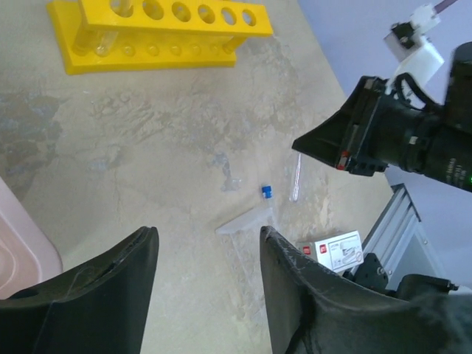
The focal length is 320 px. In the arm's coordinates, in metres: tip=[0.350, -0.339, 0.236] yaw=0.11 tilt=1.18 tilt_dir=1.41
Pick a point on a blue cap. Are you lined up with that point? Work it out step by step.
Blue cap: at (266, 188)
Spot straight below the gripper: (98, 250)
Offset right in the picture ~ 0.220 m
Offset up in the picture ~ 0.094 m
Picture right, in the arm's axes = (cos(yaw), sin(yaw)) = (cos(0.11), sin(0.11)) = (0.994, 0.110)
Picture up, in the arm's axes = (-sin(yaw), cos(yaw)) = (-0.110, 0.994)
Move = offset right * picture right + offset up * picture up = 0.220 * (0.994, 0.110) + 0.094 * (-0.110, 0.994) = (0.208, 0.118) m
Target = tip + move = (0.350, -0.339) + (0.208, 0.118) = (0.558, -0.221) m
Length of the move = sqrt(0.208**2 + 0.118**2) = 0.239 m
Lined up (within 0.02 m)? 0.239 >= 0.02, so no
